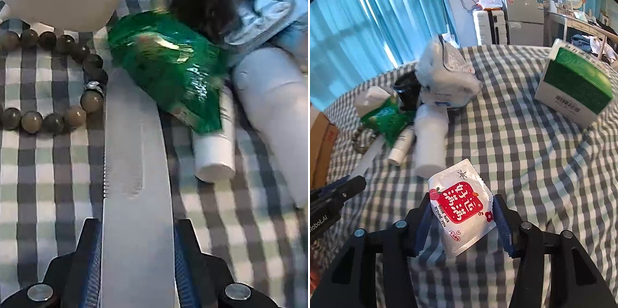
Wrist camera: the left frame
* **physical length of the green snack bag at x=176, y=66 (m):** 0.068
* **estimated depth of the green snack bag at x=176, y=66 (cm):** 16.2
